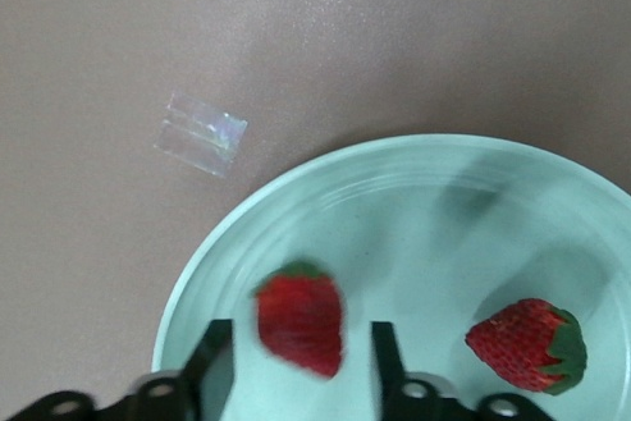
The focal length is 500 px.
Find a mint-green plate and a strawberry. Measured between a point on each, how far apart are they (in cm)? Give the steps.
Mint-green plate: at (437, 230), depth: about 18.0 cm
Strawberry: at (530, 341), depth: about 16.5 cm
Difference in the image plane: about 4.5 cm
Depth difference = 18.0 - 16.5 = 1.5 cm
Distance = sqrt(difference in the image plane^2 + depth difference^2) = sqrt(4.5^2 + 1.5^2) = 4.7 cm
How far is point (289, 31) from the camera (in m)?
0.175
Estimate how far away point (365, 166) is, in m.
0.167
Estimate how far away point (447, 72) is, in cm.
17.5
